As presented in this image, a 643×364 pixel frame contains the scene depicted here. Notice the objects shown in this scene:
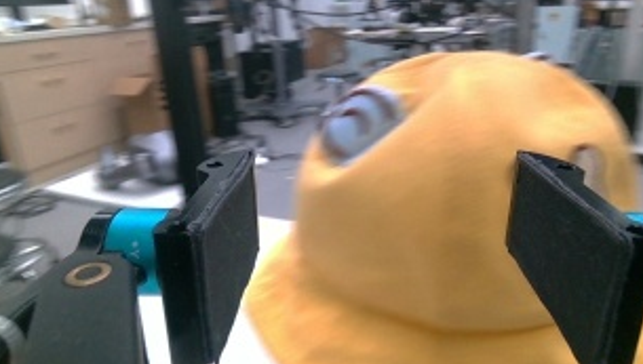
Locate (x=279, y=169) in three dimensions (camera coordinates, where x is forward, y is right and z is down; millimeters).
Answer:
(2725, -246, -78)

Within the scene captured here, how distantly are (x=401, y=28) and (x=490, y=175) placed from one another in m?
2.247

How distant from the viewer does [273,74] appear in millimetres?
3783

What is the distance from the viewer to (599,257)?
7.4 cm

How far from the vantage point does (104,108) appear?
299.6 centimetres

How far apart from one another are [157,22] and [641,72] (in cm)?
301.5

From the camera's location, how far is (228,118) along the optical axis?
3320mm

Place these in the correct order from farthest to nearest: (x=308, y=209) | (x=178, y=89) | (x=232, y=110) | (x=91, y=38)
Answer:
(x=232, y=110), (x=91, y=38), (x=178, y=89), (x=308, y=209)

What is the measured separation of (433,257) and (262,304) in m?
0.093

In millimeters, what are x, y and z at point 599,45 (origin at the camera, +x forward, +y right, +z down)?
(2975, 1889, -930)

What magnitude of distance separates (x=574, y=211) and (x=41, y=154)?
3.087 metres

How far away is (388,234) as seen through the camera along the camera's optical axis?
0.180 metres

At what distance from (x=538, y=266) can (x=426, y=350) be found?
0.098 m

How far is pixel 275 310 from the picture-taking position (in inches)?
8.59

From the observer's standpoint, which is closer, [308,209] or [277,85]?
[308,209]

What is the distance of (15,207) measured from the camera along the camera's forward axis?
2.455 m

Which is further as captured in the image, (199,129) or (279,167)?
(279,167)

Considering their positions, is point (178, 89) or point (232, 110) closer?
point (178, 89)

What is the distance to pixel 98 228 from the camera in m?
0.086

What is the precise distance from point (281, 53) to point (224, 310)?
3.804 meters

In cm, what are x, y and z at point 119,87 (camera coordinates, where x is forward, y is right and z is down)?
(294.3, -128.9, -60.9)

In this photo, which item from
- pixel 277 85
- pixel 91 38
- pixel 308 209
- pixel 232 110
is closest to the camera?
pixel 308 209

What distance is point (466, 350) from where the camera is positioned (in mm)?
177
